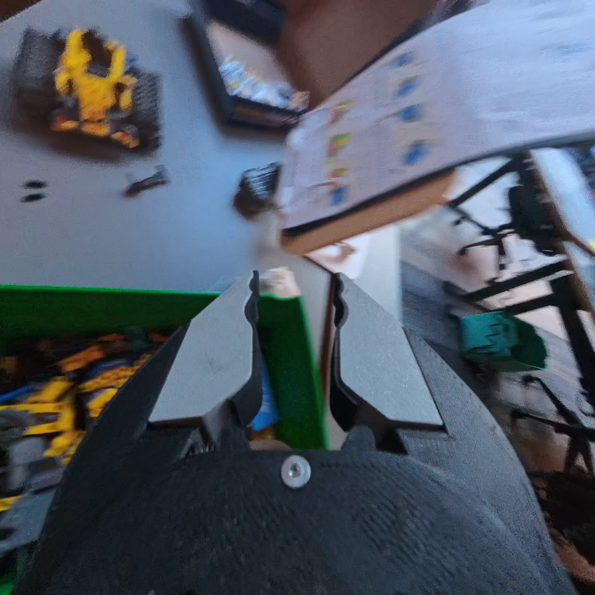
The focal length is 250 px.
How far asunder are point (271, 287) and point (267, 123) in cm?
37.4

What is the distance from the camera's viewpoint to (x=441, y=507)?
4.5cm

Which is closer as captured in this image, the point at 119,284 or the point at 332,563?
the point at 332,563

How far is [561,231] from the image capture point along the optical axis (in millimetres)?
1253

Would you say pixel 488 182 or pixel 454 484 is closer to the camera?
pixel 454 484

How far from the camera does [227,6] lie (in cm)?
55.7

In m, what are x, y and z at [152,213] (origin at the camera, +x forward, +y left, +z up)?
(0.358, 0.208, 0.121)

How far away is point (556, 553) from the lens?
1339 millimetres

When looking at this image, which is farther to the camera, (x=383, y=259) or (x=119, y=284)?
(x=383, y=259)

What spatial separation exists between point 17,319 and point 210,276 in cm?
19.4

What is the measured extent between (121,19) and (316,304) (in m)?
0.64

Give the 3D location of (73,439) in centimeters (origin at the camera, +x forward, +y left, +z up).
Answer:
(22.7, 20.4, -12.9)

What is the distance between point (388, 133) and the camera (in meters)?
0.32

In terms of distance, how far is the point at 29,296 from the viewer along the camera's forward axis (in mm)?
193

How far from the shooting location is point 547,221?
55.44 inches

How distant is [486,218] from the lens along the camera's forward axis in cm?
264.1

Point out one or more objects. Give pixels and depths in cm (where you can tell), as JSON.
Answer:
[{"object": "bench", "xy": [129, 231], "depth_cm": 33.4}, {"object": "dark box", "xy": [257, 93]}, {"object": "printed sheet", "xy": [380, 141], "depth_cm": 32.2}, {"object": "green box", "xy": [289, 354], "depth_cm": 30.9}]

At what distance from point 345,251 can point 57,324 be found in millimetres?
429
